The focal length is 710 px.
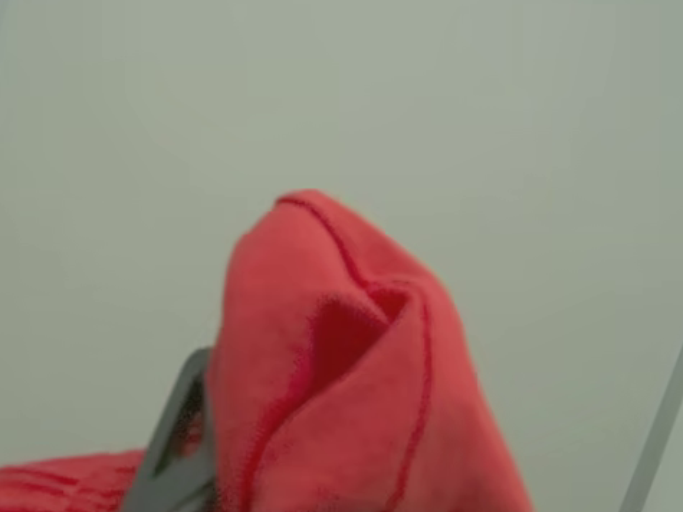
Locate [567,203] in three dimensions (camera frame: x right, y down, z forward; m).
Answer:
(0.261, -0.059, 0.888)

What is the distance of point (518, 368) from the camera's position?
891 mm

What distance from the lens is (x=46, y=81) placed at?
502 millimetres

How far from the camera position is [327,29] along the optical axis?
2.100 ft

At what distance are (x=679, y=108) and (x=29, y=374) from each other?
86.3cm

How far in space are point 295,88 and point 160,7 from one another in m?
0.14

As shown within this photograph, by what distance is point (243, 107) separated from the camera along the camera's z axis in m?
0.60

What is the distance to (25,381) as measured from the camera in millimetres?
522

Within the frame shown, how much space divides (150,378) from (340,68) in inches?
12.71

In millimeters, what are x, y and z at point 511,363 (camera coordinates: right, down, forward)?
(201, 132, 882)

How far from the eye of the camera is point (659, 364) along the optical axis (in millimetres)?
1093

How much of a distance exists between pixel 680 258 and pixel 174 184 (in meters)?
0.79

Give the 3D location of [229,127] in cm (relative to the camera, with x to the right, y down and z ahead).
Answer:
(-9.6, -10.7, 59.7)

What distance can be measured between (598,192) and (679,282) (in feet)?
0.84

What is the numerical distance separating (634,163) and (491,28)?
1.021 ft

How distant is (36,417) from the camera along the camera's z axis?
531 mm

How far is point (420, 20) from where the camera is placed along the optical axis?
70.1cm

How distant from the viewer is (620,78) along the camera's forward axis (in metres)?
0.90
